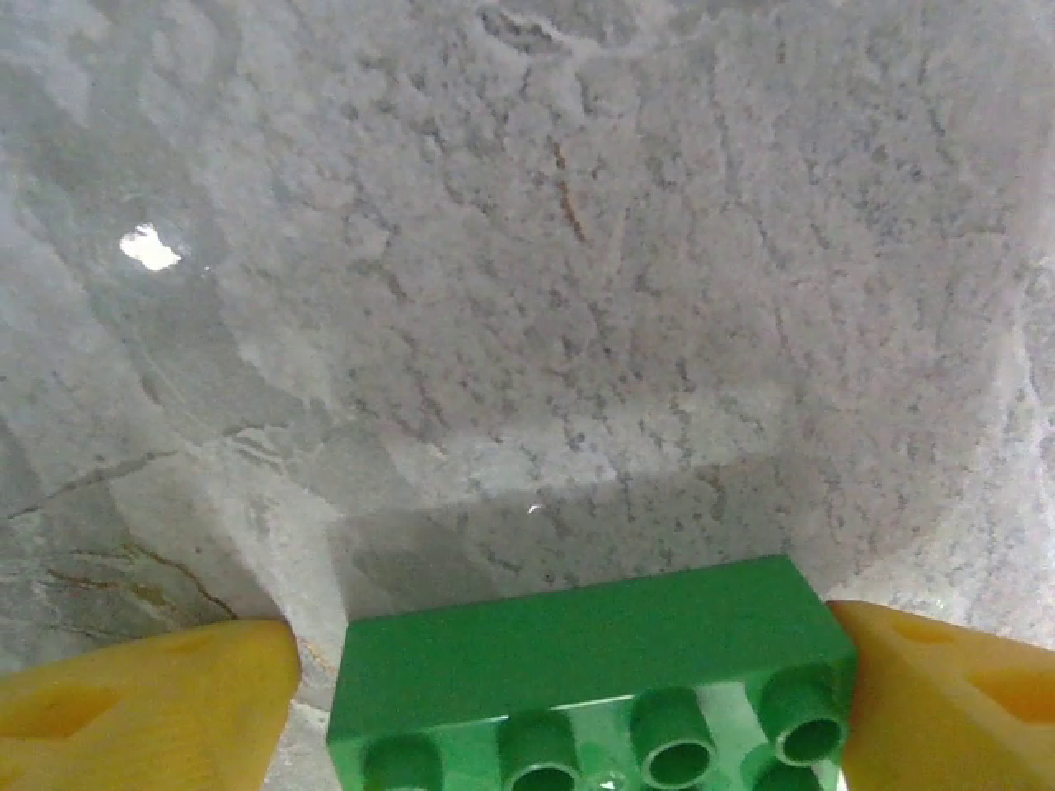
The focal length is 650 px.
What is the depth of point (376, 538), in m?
0.09
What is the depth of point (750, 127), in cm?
6.9
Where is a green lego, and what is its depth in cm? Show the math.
Position in the image: (704, 679)
Opposite edges: (340, 673), (853, 673)
Size in the image = 853 − 340 = 513 px
Physical size ≈ 6.3 cm
Distance = focal length × physical size ÷ size in the image = 650 × 6.3 ÷ 513 = 8.0 cm
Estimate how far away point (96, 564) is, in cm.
8.1
